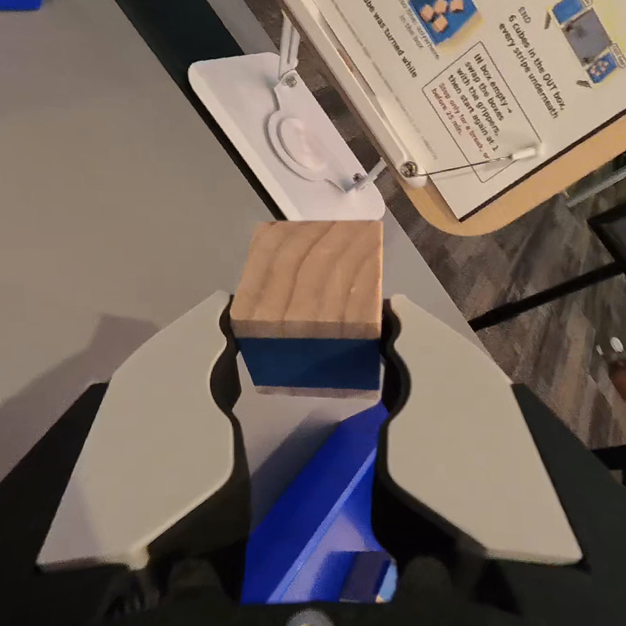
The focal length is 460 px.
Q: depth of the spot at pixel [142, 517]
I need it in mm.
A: ~67 millimetres.
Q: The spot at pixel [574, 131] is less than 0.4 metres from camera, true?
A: Yep.
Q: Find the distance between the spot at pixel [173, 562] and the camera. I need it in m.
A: ~0.065 metres.
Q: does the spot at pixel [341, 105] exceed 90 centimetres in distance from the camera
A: Yep.
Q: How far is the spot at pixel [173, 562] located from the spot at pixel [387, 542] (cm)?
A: ~3.4 centimetres.
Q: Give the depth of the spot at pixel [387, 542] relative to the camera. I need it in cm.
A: ~7.5 centimetres.
